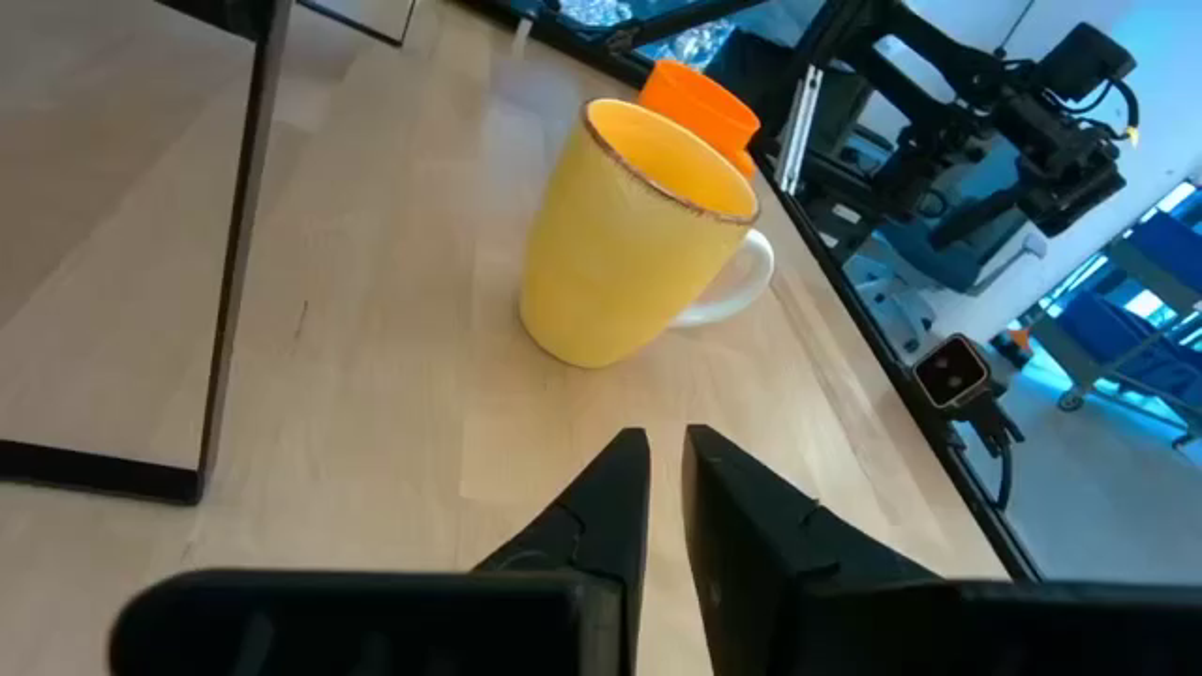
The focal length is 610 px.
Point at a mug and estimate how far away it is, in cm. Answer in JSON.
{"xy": [648, 213], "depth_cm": 22.7}
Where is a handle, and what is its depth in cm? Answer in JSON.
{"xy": [733, 303], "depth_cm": 30.9}
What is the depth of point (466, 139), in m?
0.397
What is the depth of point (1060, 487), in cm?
216.4
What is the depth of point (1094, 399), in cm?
291.4
